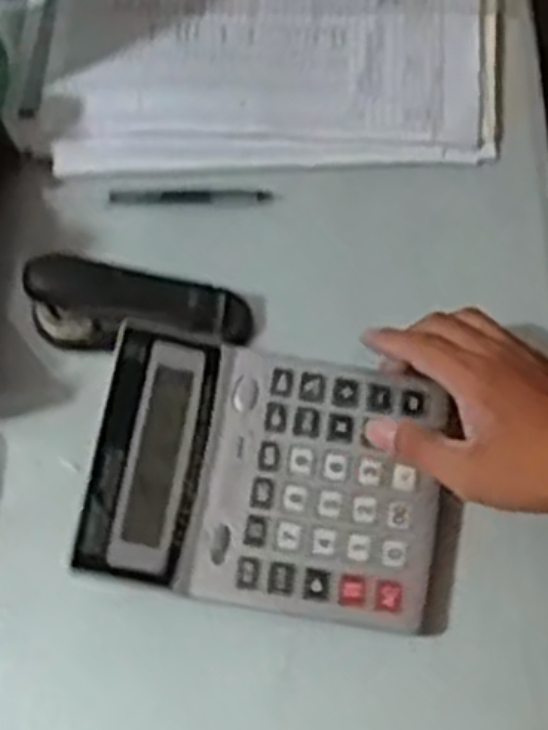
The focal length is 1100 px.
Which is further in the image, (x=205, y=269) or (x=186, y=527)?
(x=205, y=269)

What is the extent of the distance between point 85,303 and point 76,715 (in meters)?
0.24

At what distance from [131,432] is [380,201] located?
227mm

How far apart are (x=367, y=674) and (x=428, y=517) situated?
0.10 m

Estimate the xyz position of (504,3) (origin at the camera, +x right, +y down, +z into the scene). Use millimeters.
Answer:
(160, -251, 754)

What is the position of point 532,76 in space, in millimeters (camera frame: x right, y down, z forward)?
(178, -199, 748)

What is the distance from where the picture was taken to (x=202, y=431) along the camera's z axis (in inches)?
25.02

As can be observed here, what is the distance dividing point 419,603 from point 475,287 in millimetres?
207

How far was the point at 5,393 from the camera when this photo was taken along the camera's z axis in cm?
69.0

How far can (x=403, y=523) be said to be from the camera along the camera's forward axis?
61.9 centimetres

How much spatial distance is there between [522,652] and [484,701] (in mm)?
34

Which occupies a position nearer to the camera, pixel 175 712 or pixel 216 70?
pixel 175 712

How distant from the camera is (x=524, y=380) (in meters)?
0.57

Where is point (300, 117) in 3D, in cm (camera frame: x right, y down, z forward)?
(1.8, -16.5, 72.8)

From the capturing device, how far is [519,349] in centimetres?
59.6

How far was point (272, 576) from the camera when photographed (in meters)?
0.61

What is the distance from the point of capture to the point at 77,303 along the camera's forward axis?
66.5 centimetres

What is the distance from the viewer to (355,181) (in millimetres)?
718

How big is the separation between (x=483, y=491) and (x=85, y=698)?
260 millimetres

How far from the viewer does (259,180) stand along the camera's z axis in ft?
2.36

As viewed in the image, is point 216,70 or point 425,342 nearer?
point 425,342
